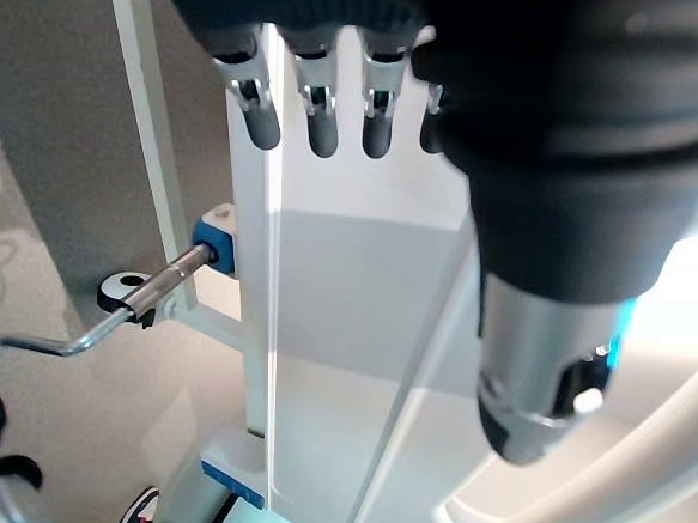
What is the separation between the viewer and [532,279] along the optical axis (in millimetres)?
62

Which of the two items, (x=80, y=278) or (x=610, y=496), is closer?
(x=610, y=496)

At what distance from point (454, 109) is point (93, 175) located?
2.167 ft

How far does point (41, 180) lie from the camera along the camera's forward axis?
521 mm

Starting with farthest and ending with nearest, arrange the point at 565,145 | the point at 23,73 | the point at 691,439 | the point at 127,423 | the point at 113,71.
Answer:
the point at 127,423
the point at 113,71
the point at 23,73
the point at 691,439
the point at 565,145

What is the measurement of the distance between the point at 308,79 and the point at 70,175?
0.55m

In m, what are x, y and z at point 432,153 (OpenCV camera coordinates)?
(0.039, -0.051, 0.175)

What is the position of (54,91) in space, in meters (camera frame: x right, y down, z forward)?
(-0.385, -0.222, 0.502)

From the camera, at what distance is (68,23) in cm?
49.1

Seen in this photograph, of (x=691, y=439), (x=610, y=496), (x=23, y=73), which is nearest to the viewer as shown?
(x=691, y=439)

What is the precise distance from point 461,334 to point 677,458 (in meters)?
0.14

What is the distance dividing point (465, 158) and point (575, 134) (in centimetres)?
1.7

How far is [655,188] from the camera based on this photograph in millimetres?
49

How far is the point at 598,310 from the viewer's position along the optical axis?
0.06 metres

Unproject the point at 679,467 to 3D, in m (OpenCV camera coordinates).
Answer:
(0.193, 0.120, 0.205)

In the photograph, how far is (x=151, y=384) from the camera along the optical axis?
815 mm

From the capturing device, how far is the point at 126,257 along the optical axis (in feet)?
2.17

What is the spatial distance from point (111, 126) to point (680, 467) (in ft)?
2.42

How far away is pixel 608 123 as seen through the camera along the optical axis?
0.05 m

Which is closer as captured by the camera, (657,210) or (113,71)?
(657,210)

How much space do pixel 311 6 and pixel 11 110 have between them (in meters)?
0.59

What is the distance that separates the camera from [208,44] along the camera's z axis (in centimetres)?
9.7

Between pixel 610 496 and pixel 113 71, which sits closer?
pixel 610 496
